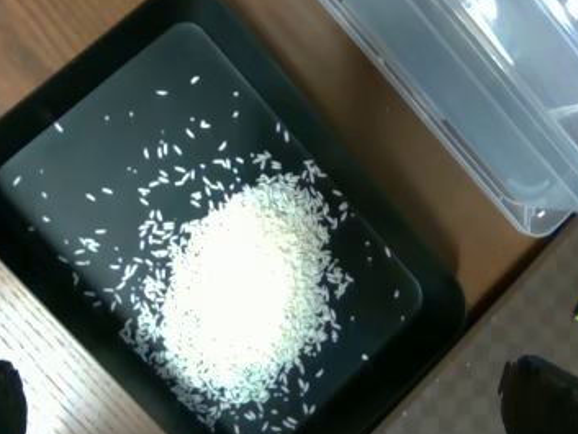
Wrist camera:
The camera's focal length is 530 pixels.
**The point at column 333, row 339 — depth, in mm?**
354

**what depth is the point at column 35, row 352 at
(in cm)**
31.7

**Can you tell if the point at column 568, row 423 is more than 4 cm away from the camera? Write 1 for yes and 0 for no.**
1

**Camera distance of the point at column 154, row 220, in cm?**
32.8

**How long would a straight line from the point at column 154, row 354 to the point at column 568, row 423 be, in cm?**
28.4

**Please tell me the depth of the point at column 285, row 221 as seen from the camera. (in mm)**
347

